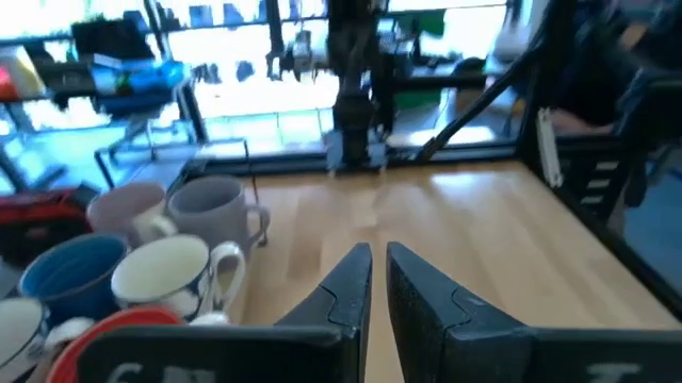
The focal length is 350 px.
[INFO] the spot at pixel (415, 349)/the spot at pixel (431, 222) closer to camera: spot at pixel (415, 349)
[INFO] the spot at pixel (228, 92) depth beyond the spot at pixel (183, 193) (cm): 271.7
[INFO] viewer distance to the spot at pixel (472, 105) (cm): 67.8
[INFO] further back: the spot at pixel (545, 215) or the spot at pixel (87, 261): spot at pixel (545, 215)
